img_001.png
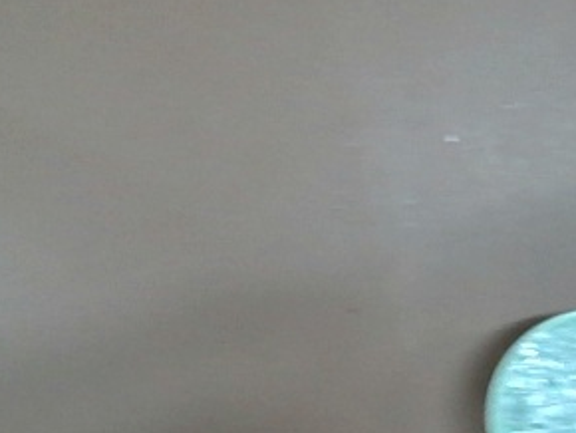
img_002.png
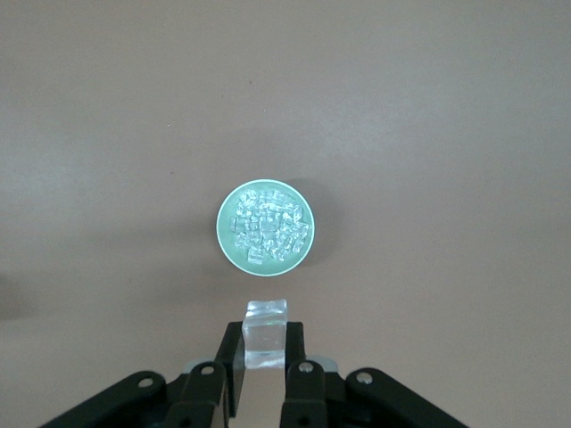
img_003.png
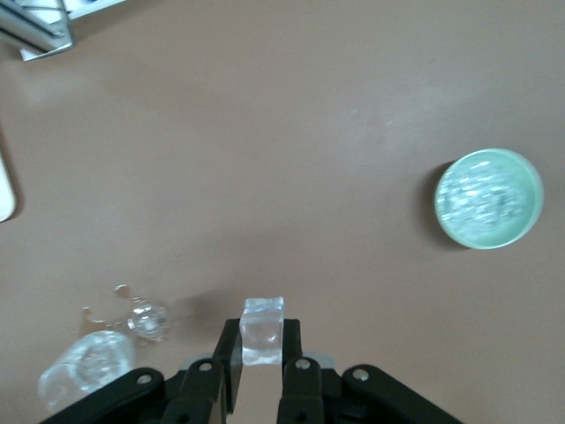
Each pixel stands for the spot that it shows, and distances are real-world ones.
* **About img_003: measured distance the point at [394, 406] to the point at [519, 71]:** 56.6 centimetres
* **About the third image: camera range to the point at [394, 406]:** 9.3 centimetres
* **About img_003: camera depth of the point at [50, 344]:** 58.1 centimetres
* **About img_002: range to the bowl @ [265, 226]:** 50.1 centimetres
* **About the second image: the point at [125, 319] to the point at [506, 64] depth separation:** 7.7 centimetres
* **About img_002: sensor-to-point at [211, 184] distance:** 52.0 centimetres
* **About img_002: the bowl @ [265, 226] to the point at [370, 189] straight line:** 16.4 centimetres
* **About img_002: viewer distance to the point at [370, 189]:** 51.1 centimetres
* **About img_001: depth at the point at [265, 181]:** 53.5 centimetres
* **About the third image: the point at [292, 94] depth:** 51.4 centimetres
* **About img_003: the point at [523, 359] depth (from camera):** 53.0 centimetres
